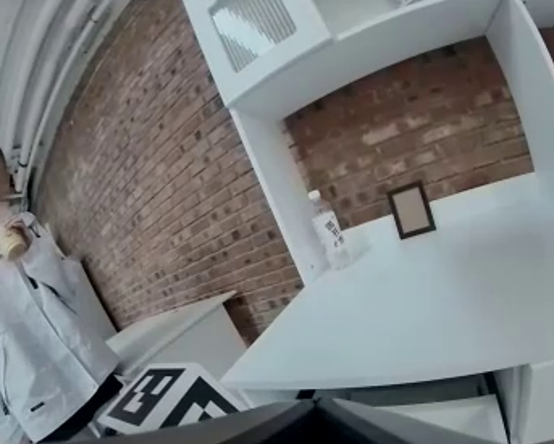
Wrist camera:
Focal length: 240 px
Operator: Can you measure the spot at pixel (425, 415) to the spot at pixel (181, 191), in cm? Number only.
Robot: 124.0
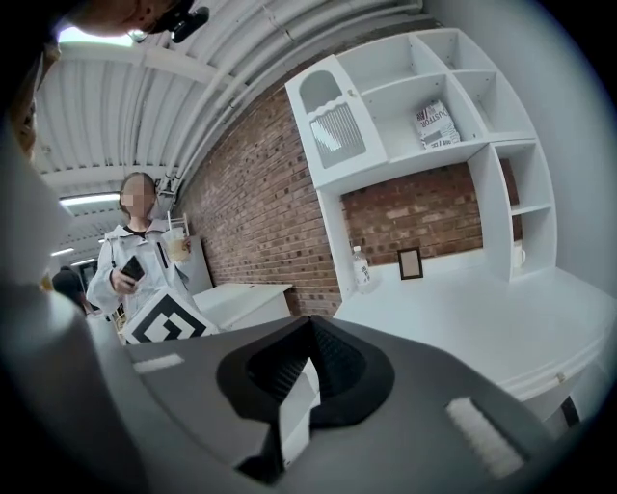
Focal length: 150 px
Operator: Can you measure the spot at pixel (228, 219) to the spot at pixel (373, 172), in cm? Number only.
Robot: 152.0
